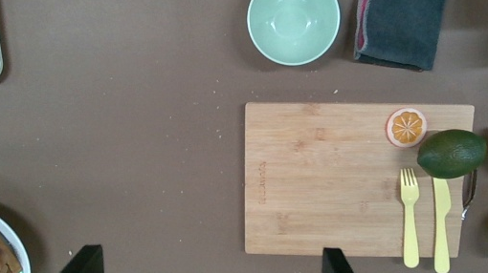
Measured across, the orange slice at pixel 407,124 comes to 5.6 cm.
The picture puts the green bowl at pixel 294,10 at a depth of 51.5 cm.
